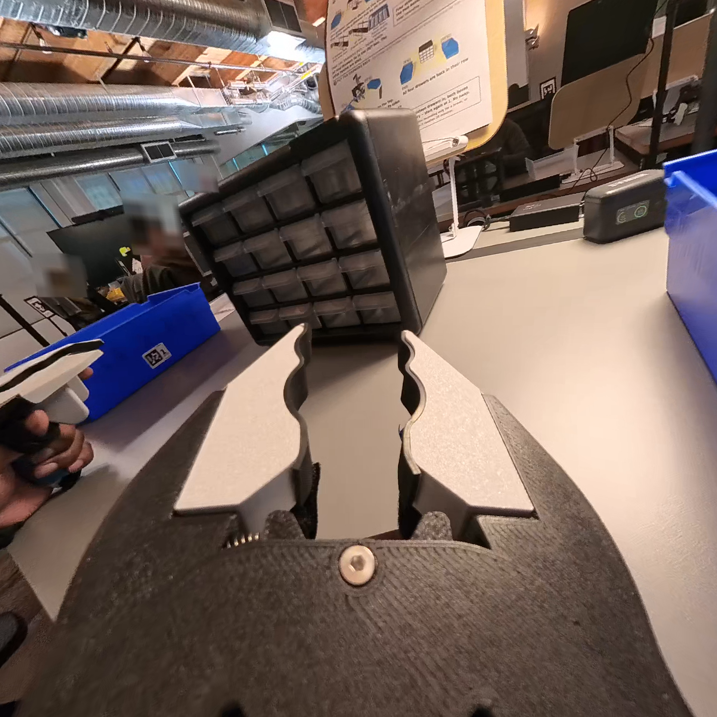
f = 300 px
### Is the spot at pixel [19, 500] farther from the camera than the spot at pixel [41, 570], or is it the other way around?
the spot at pixel [19, 500]

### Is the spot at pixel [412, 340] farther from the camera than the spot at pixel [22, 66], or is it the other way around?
the spot at pixel [22, 66]

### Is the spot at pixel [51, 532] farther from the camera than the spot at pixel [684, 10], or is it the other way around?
the spot at pixel [684, 10]

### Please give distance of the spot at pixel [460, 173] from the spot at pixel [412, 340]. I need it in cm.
~203.7 centimetres

